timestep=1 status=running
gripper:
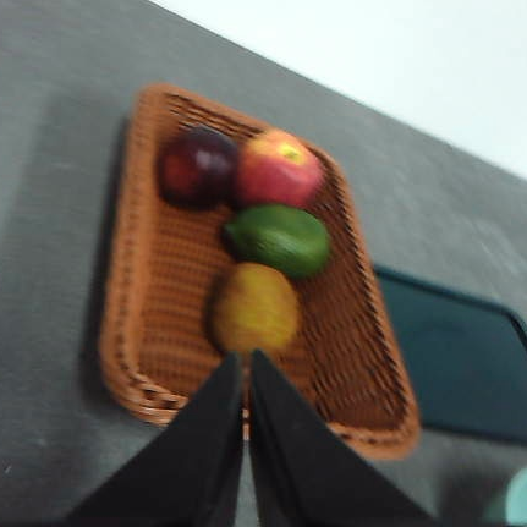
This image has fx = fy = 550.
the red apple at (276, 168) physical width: 7.1 cm
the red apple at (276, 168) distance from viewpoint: 42.7 cm
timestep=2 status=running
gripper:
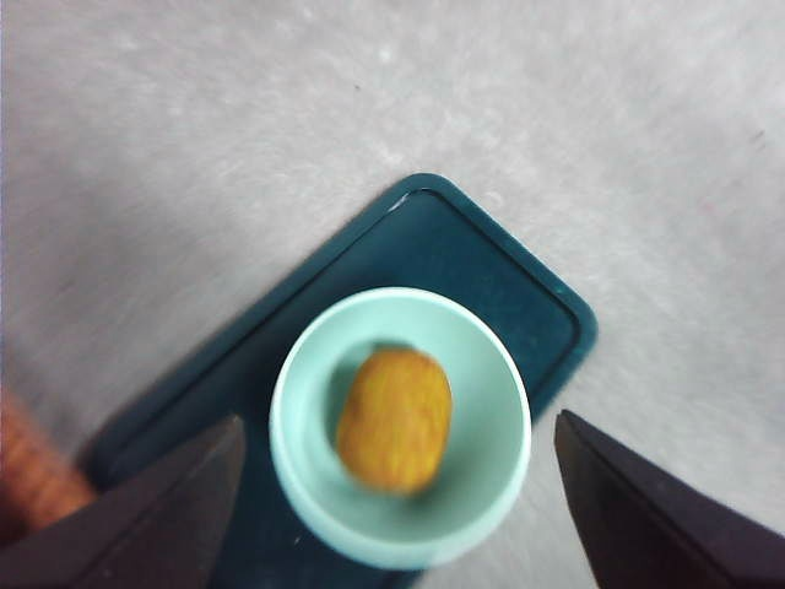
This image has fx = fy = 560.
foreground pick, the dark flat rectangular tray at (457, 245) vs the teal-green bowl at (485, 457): the teal-green bowl
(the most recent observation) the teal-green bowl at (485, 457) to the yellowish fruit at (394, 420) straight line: 5.2 cm
